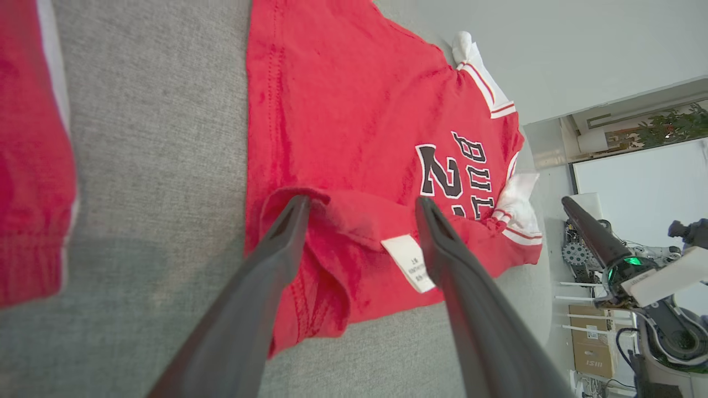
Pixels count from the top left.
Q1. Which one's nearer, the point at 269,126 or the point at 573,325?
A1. point at 269,126

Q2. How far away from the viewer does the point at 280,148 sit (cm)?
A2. 14.1

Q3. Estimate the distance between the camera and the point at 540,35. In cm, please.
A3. 67.6

